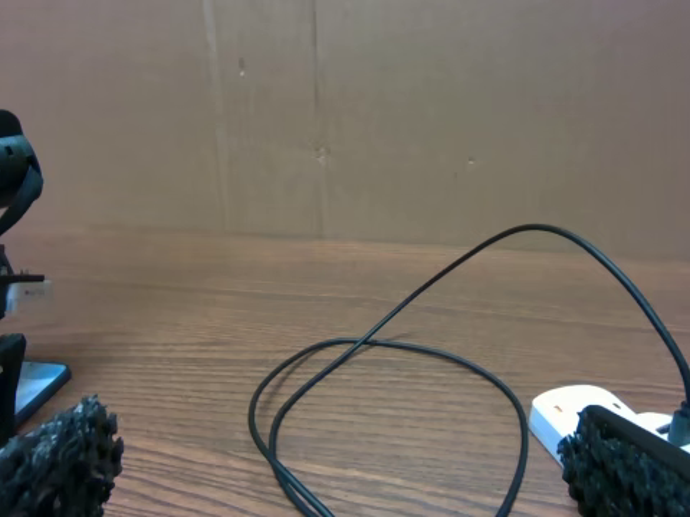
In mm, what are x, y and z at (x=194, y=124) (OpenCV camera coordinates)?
(-204, -183, 635)

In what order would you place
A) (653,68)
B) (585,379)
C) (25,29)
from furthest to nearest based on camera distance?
(25,29) → (653,68) → (585,379)

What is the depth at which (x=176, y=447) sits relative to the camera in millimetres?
330

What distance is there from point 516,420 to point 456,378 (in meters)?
0.060

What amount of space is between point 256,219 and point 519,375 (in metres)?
0.425

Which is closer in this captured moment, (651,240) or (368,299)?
(368,299)

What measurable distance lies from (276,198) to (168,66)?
22.1cm

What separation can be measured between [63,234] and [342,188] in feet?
1.405

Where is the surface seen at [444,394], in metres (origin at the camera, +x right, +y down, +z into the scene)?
(0.079, 0.108, 0.370)

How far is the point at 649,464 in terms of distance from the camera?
71mm

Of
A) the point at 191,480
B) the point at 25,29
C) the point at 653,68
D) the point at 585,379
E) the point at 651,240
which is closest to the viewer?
the point at 191,480

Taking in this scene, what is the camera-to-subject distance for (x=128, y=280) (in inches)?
22.00

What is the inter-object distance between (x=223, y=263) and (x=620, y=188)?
49.4cm

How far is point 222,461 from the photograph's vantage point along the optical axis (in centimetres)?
31.7

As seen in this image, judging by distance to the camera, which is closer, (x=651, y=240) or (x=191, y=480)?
(x=191, y=480)

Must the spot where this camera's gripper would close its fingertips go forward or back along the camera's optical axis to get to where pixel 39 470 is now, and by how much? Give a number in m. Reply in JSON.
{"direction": "back", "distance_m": 0.024}

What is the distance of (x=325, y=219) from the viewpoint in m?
0.649

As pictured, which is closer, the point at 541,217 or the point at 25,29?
the point at 541,217

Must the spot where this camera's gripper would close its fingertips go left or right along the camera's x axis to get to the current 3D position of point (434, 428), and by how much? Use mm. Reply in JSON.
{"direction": "right", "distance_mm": 65}

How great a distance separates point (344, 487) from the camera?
11.67 inches

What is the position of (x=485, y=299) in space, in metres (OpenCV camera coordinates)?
(0.150, 0.044, 0.498)

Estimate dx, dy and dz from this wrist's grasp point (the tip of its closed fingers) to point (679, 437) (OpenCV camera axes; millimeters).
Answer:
(177, 60, 149)

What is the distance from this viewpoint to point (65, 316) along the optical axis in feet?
1.602

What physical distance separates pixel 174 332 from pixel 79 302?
0.462ft

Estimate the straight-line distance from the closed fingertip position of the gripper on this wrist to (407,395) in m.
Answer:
0.288

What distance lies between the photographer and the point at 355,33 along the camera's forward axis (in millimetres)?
546

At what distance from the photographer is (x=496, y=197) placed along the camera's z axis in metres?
0.587
